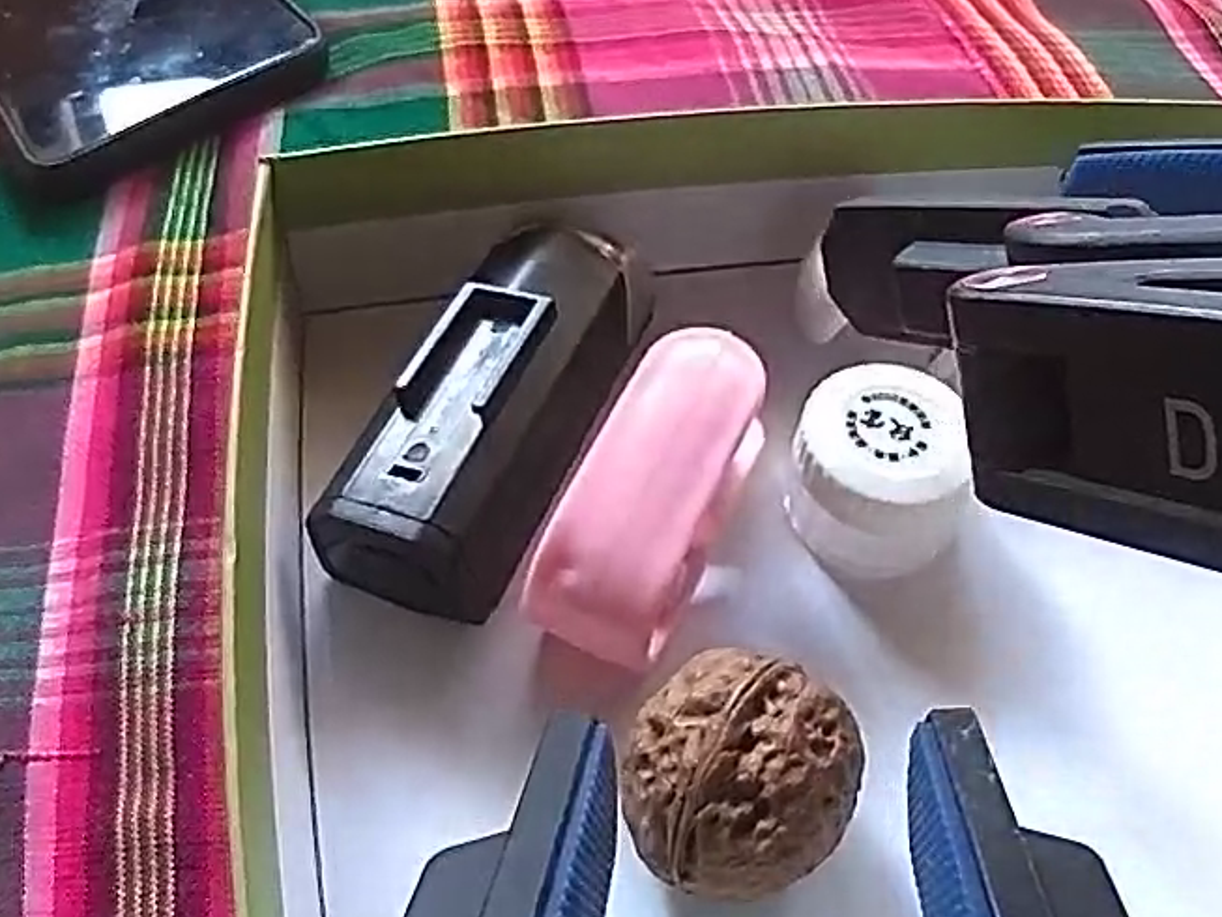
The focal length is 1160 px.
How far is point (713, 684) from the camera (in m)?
0.134
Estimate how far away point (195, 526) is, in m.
0.164
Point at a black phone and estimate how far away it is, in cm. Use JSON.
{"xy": [116, 34], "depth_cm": 23.1}
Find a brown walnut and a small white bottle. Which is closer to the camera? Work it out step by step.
Brown walnut: pixel (743, 801), depth ≈ 12.5 cm
Small white bottle: pixel (878, 474), depth ≈ 16.0 cm
Comparison: 12.5 < 16.0
Closer: brown walnut
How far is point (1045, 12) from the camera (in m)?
0.293
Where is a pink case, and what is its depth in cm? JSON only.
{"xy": [650, 493], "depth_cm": 14.8}
